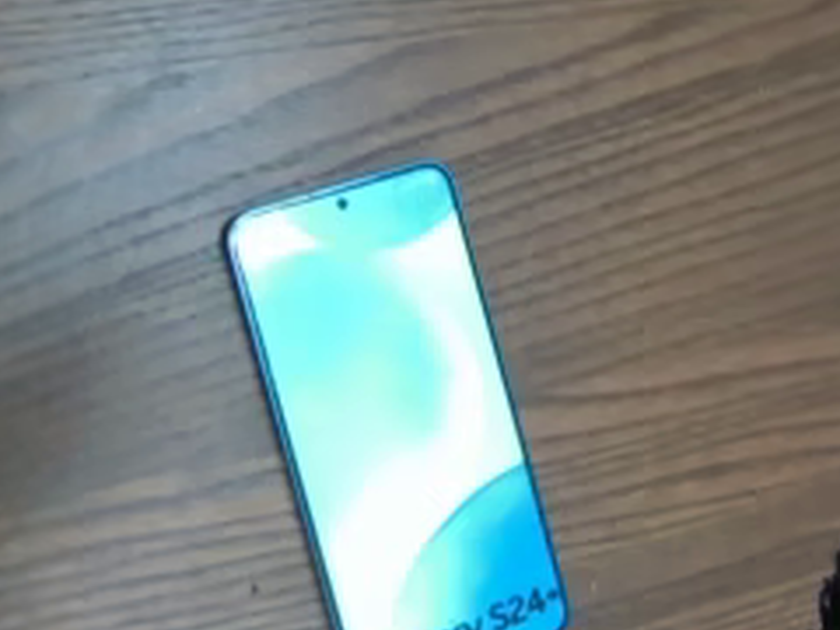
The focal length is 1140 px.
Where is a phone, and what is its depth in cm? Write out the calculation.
Position in the image: (351, 253)
Edge pixels: (291, 467), (514, 405)
Apparent size = √((514 - 291)² + (467 - 405)²) = 231 px
Actual size ≈ 7.4 cm
Depth = focal length × actual size / apparent size = 1140 × 7.4 / 231 = 36.5 cm
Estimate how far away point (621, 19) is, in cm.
39.7
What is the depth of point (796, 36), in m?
0.419
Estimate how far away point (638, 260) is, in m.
0.391
